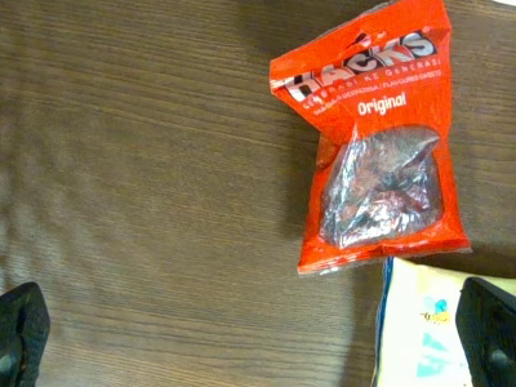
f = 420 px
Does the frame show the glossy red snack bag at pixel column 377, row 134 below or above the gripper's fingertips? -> Above.
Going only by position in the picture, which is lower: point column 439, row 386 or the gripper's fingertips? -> Point column 439, row 386.
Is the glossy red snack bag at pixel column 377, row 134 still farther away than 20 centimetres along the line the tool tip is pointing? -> No.
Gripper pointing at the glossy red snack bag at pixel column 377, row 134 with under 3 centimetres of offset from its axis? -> No.
